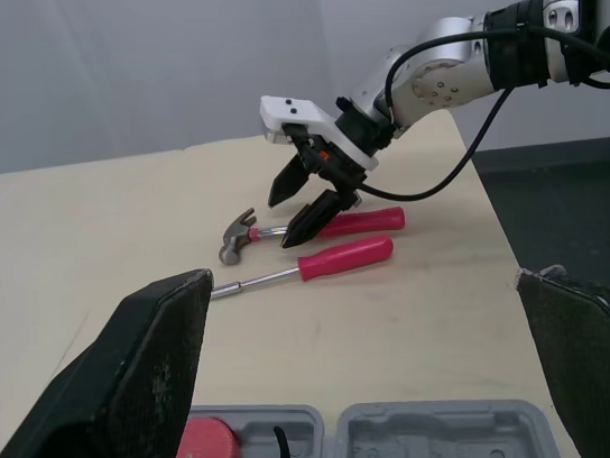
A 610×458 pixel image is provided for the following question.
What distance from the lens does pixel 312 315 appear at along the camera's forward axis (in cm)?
35.0

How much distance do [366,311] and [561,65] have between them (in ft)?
0.728

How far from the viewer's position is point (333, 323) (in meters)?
0.339

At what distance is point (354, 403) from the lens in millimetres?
281

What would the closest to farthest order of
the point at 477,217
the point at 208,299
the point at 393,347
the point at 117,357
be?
the point at 117,357, the point at 208,299, the point at 393,347, the point at 477,217

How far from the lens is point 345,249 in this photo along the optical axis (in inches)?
14.94

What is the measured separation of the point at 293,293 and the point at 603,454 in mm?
312

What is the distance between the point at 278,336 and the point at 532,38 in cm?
27.7

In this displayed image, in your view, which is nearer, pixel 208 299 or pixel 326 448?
pixel 208 299

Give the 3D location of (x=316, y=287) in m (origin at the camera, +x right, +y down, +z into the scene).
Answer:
(0.011, 0.050, 0.375)

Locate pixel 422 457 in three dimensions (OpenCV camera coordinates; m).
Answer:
(0.066, 0.128, 0.239)

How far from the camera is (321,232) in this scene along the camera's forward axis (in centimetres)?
41.9

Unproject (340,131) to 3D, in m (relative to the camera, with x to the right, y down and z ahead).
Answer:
(0.030, -0.082, 0.374)

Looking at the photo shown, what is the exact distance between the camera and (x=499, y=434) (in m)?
0.239

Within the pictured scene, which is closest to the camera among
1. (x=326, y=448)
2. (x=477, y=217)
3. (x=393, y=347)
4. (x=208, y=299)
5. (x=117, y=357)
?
(x=117, y=357)

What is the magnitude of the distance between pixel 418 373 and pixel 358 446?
6.5cm

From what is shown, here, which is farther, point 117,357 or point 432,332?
point 432,332

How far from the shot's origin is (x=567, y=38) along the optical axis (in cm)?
27.0

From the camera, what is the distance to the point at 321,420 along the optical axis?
0.261 m

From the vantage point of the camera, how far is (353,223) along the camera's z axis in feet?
1.371

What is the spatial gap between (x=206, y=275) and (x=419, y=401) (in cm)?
20.8

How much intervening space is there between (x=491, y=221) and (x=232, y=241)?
24.2 centimetres

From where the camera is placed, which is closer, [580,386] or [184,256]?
[580,386]
